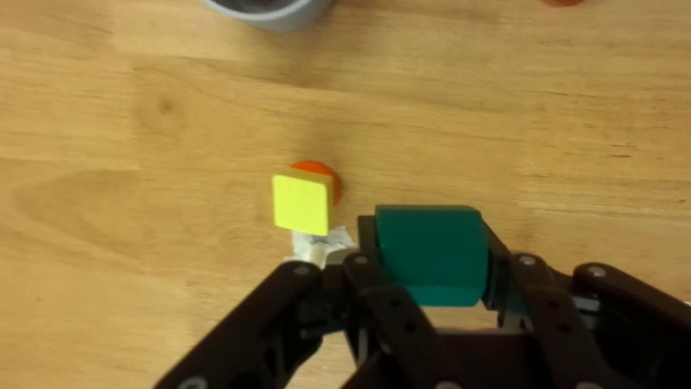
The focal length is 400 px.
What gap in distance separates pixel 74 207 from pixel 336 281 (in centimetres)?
24.9

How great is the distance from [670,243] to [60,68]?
0.412m

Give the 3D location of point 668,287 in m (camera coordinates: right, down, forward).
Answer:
(0.208, 0.059, 0.258)

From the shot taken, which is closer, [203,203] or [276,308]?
[276,308]

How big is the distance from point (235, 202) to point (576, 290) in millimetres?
212

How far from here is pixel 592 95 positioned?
0.783 ft

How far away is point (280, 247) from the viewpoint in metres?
0.275

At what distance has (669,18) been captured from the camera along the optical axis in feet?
0.744

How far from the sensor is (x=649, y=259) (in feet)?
0.836

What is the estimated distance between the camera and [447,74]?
9.57 inches

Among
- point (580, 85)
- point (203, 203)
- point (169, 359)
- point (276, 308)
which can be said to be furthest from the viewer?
point (169, 359)

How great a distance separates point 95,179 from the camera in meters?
0.276

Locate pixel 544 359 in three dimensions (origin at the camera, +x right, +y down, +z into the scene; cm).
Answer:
(3.9, 3.2, 7.8)

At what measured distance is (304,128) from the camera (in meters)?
0.257

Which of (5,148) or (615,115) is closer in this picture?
(615,115)

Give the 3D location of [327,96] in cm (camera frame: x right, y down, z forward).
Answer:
(-1.3, -6.4, 25.2)

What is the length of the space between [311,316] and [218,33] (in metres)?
0.205

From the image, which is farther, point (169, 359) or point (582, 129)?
point (169, 359)

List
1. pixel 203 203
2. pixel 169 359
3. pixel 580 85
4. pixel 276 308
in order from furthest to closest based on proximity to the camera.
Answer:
pixel 169 359 > pixel 203 203 > pixel 580 85 > pixel 276 308

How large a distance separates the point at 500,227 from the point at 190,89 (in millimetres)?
221

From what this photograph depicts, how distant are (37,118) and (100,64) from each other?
6.1 cm

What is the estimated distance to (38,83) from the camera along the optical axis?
26.6 centimetres

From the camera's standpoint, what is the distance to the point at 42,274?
0.966 feet
